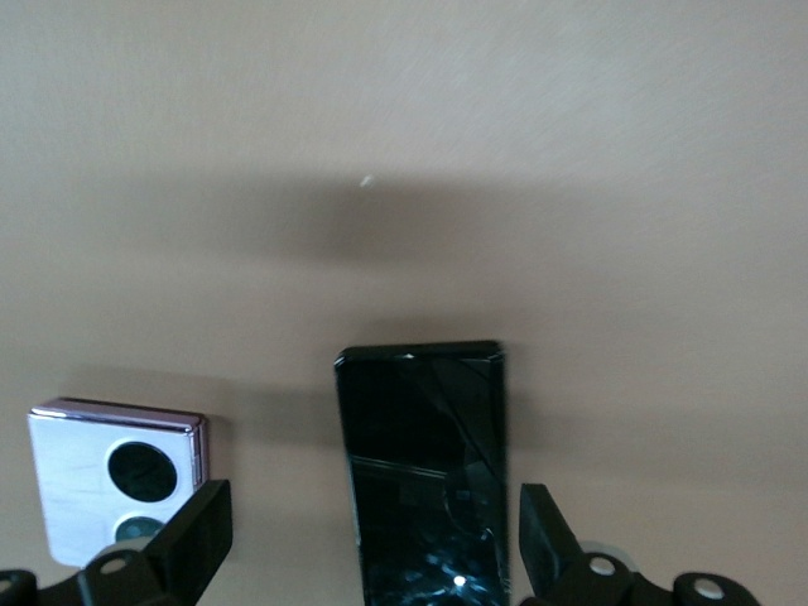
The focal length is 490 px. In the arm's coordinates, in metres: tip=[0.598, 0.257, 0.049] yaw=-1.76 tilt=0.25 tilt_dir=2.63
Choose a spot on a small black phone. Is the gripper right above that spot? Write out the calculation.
Small black phone: at (422, 407)
Where the gripper would land: (391, 424)
Error right in the image ≈ 0.014 m
Error up in the image ≈ 0.008 m
Image right, in the arm's axes = (cos(yaw), sin(yaw)) = (cos(-1.76), sin(-1.76)) = (-0.188, -0.982)
Image up, in the arm's axes = (-sin(yaw), cos(yaw)) = (0.982, -0.188)
Move = error right * image right + error up * image up = 0.014 * (-0.188, -0.982) + 0.008 * (0.982, -0.188) = (0.005, -0.015) m
New position = tip + move = (0.598, 0.257) + (0.005, -0.015) = (0.603, 0.242) m
Distance to move = sqrt(0.005^2 + (-0.015)^2) = 0.016 m
Lined up (within 0.02 m)? 0.016 < 0.02, so yes
